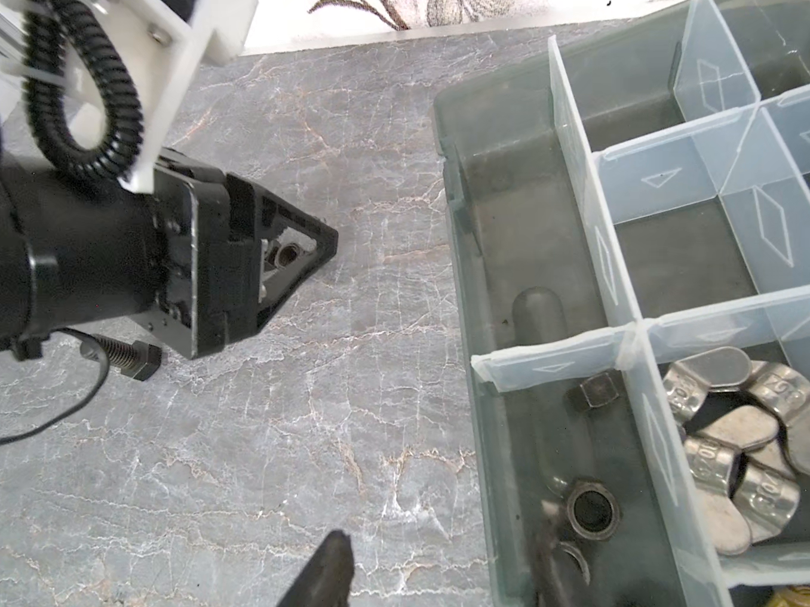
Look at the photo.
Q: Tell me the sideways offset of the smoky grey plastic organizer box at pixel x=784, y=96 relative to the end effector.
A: 13.4 centimeters right
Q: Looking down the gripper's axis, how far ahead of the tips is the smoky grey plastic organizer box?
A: 10.9 centimeters
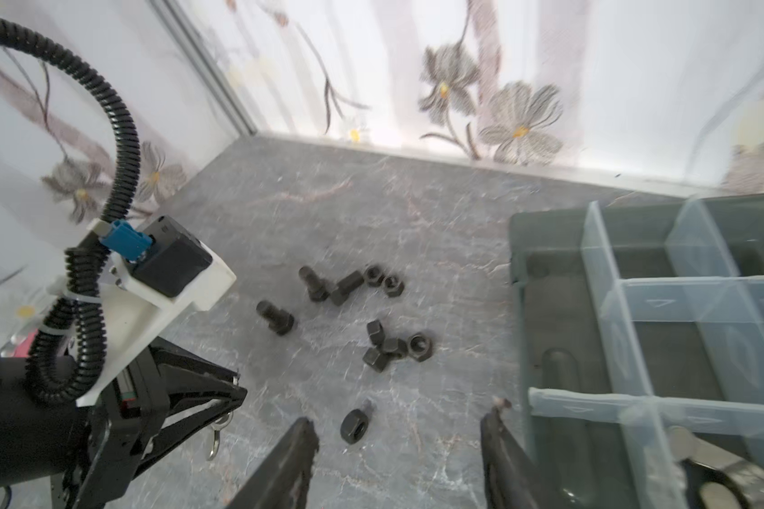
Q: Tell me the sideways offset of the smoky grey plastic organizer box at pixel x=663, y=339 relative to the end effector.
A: 20.4 centimeters right
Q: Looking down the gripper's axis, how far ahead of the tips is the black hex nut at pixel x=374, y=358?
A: 14.0 centimeters
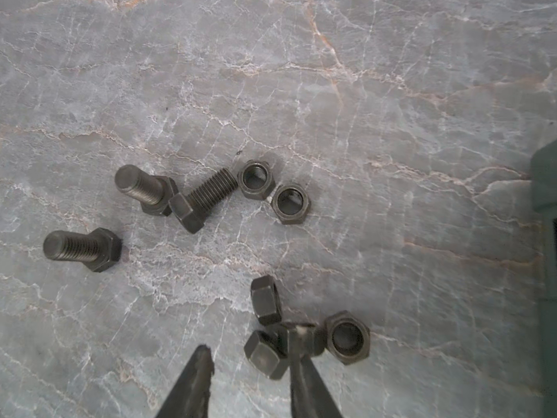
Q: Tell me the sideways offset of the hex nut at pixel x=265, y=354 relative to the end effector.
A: 1.0 centimeters right
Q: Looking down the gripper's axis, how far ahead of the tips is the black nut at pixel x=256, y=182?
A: 9.4 centimeters
